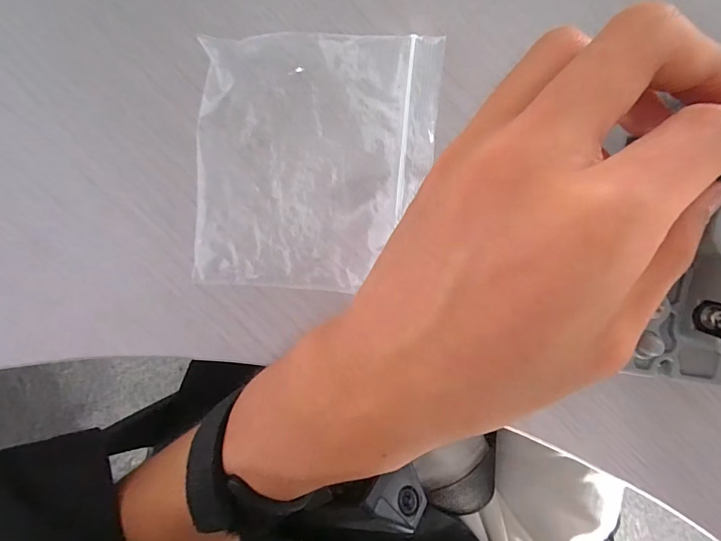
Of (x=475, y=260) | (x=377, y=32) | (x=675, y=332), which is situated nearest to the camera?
(x=475, y=260)

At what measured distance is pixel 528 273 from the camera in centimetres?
9.3

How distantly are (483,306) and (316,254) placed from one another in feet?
0.34

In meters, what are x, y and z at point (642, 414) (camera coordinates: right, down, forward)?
(0.137, 0.070, 0.196)

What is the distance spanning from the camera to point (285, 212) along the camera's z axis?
188 mm

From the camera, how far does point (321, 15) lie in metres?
0.18

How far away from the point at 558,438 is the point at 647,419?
4.5cm

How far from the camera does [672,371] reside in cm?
15.1

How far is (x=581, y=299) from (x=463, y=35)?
140 mm

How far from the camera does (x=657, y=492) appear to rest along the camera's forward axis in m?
0.20

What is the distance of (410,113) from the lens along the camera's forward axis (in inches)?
6.90

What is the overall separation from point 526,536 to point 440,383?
27.8 centimetres

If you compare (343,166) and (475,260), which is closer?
(475,260)

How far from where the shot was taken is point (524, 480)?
32.1cm

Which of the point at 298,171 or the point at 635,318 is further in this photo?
the point at 298,171

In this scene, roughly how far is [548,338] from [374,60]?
0.458 feet

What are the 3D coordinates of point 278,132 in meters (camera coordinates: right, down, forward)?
(-0.036, -0.061, 0.190)

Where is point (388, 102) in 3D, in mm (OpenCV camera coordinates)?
(12, -72, 181)

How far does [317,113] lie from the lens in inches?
7.38

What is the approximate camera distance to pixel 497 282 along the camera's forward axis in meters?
0.10

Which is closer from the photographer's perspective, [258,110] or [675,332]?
[675,332]

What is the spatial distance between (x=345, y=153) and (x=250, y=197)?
46 millimetres

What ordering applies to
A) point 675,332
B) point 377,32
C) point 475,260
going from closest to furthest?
point 475,260, point 675,332, point 377,32
